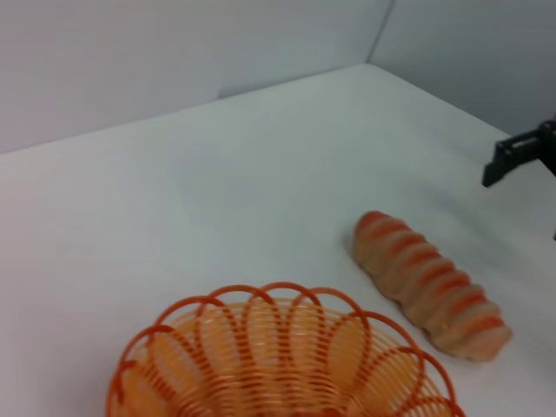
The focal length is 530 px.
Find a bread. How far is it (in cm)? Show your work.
Location: (437, 295)
Opposite edges: (359, 221), (497, 354)
Apparent size = √((497 - 359)² + (354 - 221)²) = 192 px
Physical size ≈ 13.3 cm
Distance = focal length · physical size / apparent size = 530 · 13.3 / 192 = 36.7 cm
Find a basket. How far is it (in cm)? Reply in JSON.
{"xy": [259, 356], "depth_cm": 30.3}
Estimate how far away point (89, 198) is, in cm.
38.6
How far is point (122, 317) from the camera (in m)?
0.309
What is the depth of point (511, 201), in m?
0.589
